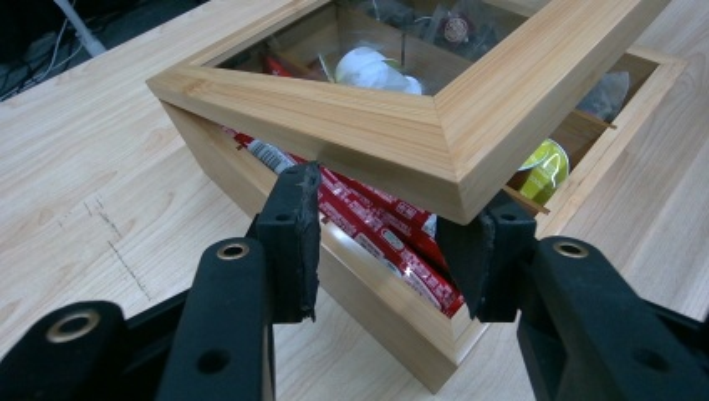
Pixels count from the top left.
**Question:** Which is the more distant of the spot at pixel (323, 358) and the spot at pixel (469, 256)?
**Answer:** The spot at pixel (323, 358)

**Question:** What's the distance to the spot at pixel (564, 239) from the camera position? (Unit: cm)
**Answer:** 7.6cm

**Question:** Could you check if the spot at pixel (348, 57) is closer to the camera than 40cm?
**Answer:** Yes

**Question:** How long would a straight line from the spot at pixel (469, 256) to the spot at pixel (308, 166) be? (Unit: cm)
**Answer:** 4.9cm

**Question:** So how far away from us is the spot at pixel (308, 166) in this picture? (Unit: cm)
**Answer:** 10.3cm

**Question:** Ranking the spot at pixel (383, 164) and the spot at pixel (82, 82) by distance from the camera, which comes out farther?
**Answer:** The spot at pixel (82, 82)

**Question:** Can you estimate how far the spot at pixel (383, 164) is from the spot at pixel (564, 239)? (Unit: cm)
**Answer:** 4.4cm

